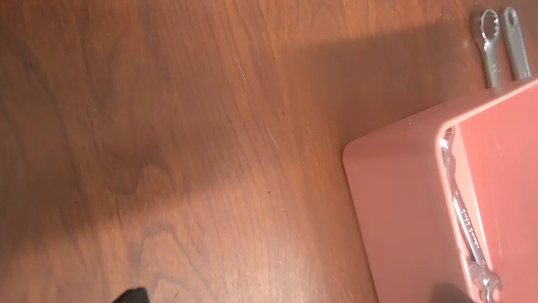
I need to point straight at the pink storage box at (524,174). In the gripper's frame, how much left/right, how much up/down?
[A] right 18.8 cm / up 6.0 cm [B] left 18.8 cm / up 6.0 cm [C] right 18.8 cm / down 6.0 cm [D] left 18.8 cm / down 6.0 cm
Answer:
[C] right 18.8 cm / down 6.0 cm
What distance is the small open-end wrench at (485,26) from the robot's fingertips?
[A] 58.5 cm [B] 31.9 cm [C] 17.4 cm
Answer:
[B] 31.9 cm
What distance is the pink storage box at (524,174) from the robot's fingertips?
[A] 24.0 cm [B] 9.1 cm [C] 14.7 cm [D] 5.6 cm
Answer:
[A] 24.0 cm
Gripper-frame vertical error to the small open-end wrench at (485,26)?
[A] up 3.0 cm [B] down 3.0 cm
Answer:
[A] up 3.0 cm
